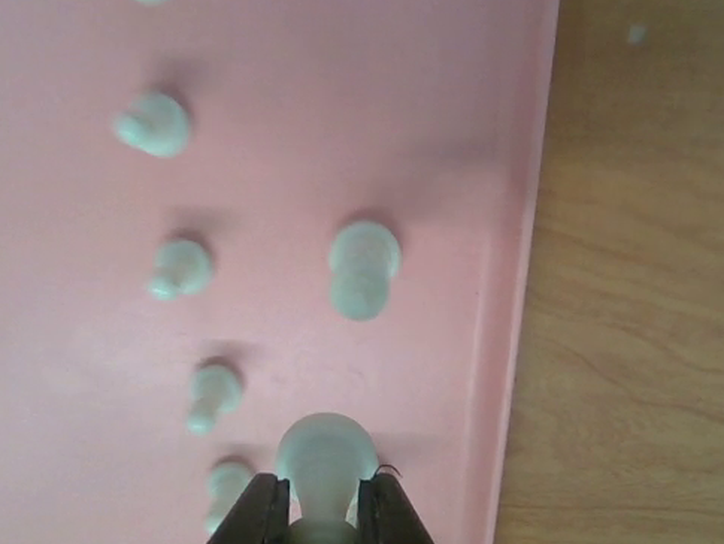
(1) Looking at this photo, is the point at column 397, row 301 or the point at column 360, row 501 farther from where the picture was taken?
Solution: The point at column 397, row 301.
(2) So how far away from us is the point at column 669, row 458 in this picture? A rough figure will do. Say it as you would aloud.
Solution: Nineteen centimetres.
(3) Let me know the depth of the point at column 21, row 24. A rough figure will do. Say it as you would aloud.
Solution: Fifteen centimetres.
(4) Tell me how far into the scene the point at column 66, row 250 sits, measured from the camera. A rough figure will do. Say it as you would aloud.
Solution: Seventeen centimetres.
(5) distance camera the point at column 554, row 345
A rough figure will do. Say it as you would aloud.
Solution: Eighteen centimetres.
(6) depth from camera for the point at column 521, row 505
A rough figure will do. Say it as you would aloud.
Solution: Nineteen centimetres.
